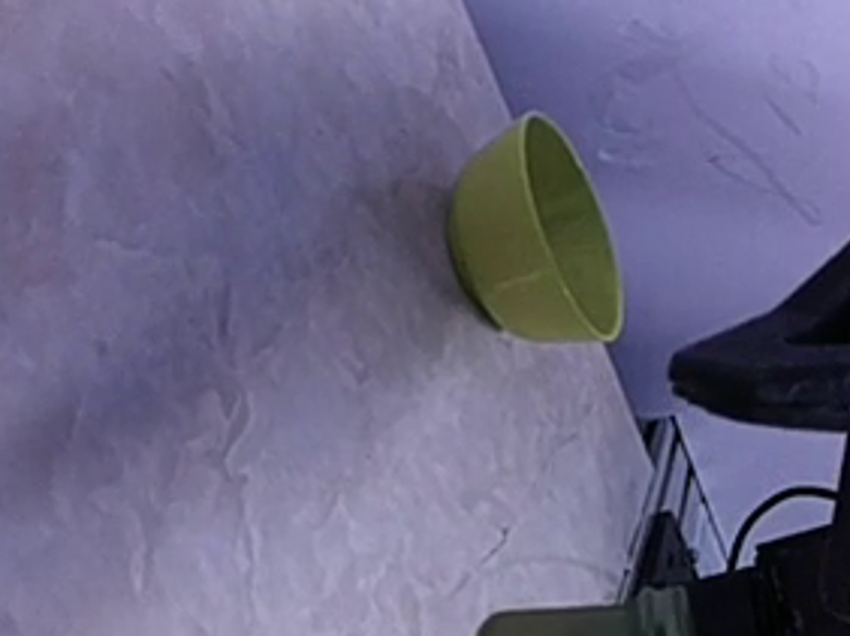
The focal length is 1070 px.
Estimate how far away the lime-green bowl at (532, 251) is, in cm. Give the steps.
True size ≈ 9.5 cm
Edge pixels: (497, 136), (558, 338)
Apparent size = √((558 - 497)² + (338 - 136)²) = 211 px
Distance from the camera = focal length × true size / apparent size = 1070 × 9.5 / 211 = 48.2 cm
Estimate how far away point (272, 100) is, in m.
0.368
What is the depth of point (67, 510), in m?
0.230
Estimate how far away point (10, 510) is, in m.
0.213
